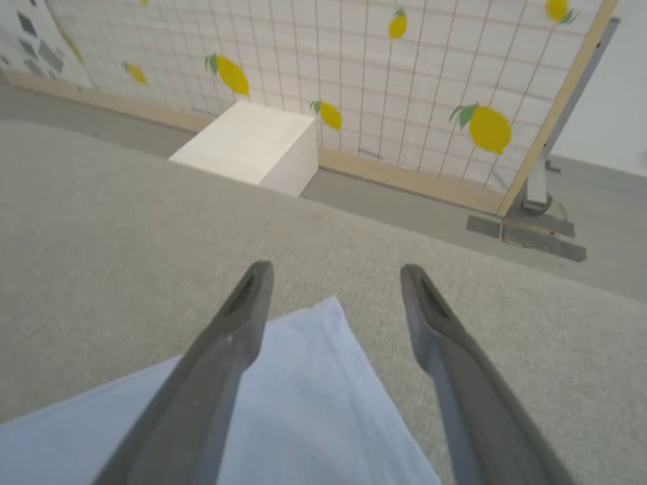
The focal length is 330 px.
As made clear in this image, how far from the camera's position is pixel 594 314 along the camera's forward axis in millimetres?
230

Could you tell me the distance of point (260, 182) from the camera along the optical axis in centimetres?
65.4

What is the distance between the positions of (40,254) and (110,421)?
0.527 ft

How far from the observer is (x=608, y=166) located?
0.750 metres

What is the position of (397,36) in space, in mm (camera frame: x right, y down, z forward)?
(135, -369, 587)

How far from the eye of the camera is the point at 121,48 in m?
0.891

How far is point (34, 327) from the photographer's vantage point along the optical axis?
216 mm

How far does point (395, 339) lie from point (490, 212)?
0.667 meters

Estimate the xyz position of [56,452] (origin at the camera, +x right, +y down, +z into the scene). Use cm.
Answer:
(-14.0, 11.0, 16.8)

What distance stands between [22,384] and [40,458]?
48mm

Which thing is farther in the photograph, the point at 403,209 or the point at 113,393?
the point at 403,209

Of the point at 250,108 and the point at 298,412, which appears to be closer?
the point at 298,412

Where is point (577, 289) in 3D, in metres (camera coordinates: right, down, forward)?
(0.196, 0.037, 0.250)

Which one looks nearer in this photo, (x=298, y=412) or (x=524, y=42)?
(x=298, y=412)

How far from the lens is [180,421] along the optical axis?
5.9cm

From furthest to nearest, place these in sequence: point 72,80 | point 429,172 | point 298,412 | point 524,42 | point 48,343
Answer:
point 72,80 → point 429,172 → point 524,42 → point 48,343 → point 298,412

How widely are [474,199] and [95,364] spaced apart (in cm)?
76.4

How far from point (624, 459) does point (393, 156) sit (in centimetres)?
68.6

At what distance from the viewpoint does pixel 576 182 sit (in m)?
0.839

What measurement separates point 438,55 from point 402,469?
633 millimetres

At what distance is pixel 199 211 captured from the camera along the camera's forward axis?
293 millimetres

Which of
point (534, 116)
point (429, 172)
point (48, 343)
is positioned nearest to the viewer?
point (48, 343)

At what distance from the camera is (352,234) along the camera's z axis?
27.8cm
